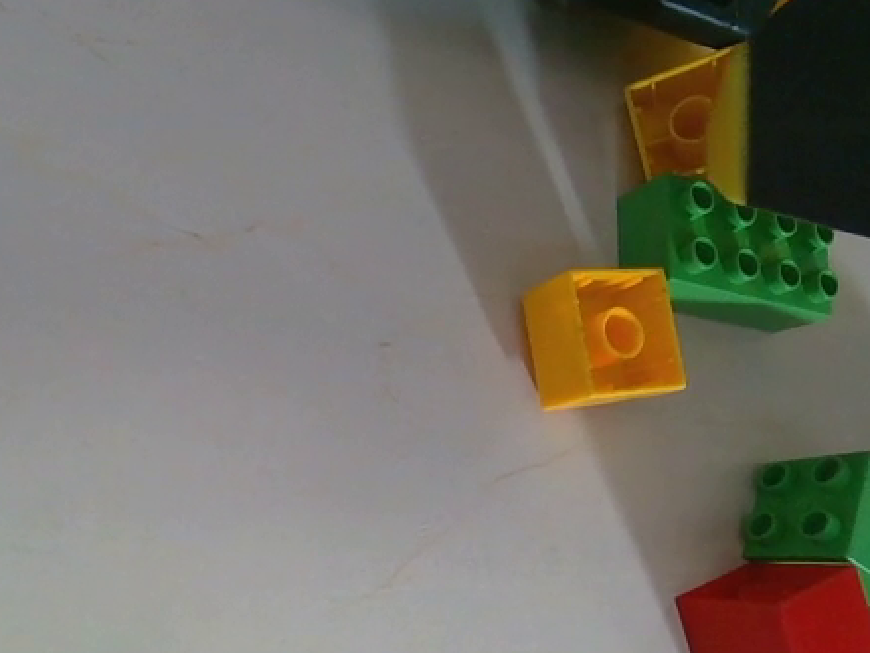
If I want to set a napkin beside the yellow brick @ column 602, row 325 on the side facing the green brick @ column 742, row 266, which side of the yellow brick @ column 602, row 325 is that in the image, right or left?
right
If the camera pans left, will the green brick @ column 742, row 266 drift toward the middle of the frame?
no
